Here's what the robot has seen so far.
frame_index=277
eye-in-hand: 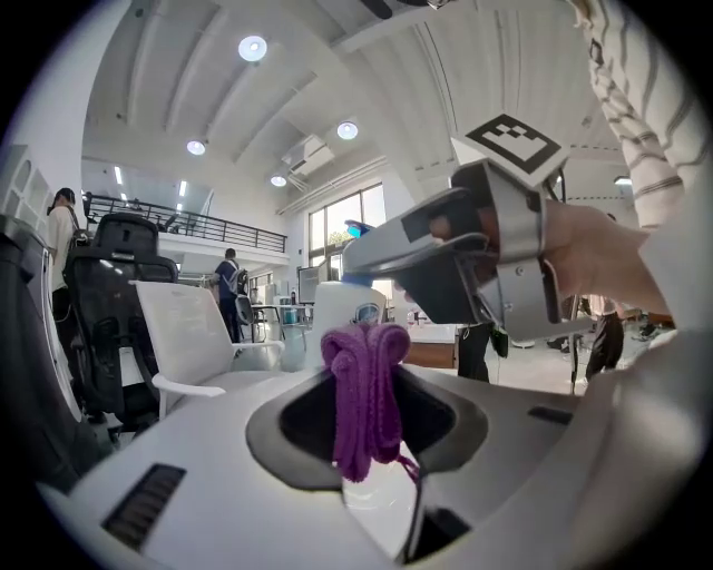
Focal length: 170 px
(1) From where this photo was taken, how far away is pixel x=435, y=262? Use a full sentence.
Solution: Pixel x=435, y=262 has a depth from the camera of 0.13m.
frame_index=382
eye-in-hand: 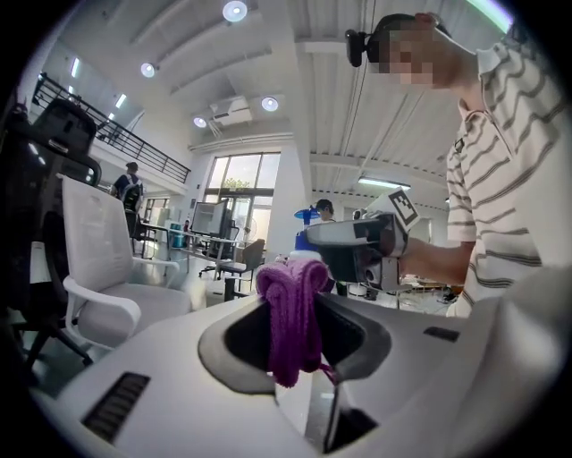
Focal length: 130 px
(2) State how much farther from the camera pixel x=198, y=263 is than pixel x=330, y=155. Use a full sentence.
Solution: The depth of pixel x=198, y=263 exceeds that of pixel x=330, y=155 by 0.36m.
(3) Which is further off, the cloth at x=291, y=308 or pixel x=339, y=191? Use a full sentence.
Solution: Between the cloth at x=291, y=308 and pixel x=339, y=191, the greater distance from the camera belongs to pixel x=339, y=191.
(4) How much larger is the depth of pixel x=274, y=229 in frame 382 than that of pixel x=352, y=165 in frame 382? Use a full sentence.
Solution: Taking pixel x=352, y=165 in frame 382 as the reference, pixel x=274, y=229 in frame 382 is farther away by 2.05m.
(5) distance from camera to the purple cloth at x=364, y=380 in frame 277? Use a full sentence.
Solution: The distance from the camera to the purple cloth at x=364, y=380 in frame 277 is 0.08m.
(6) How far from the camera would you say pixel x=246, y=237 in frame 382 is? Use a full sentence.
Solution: In camera coordinates, pixel x=246, y=237 in frame 382 has a depth of 4.56m.
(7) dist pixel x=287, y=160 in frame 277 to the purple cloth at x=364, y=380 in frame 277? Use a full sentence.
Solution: Measured in 3D, the distance from pixel x=287, y=160 in frame 277 to the purple cloth at x=364, y=380 in frame 277 is 6.08m.
